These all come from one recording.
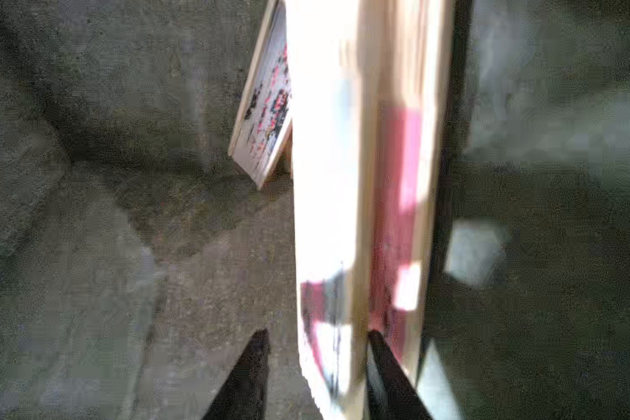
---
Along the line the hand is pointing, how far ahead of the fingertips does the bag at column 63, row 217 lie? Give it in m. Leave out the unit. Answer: 0.064
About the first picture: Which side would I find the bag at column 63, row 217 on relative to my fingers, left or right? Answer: left
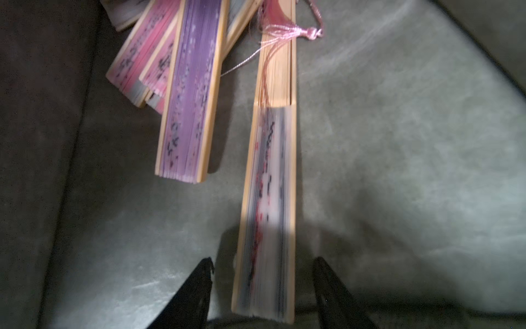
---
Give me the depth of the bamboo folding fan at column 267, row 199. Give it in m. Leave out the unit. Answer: 0.098
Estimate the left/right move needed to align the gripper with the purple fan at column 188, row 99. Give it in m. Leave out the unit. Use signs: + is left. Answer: 0.041
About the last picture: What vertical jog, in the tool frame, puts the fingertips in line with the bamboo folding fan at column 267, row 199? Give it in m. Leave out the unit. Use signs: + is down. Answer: -0.028
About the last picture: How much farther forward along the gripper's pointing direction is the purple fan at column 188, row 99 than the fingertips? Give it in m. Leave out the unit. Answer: 0.042
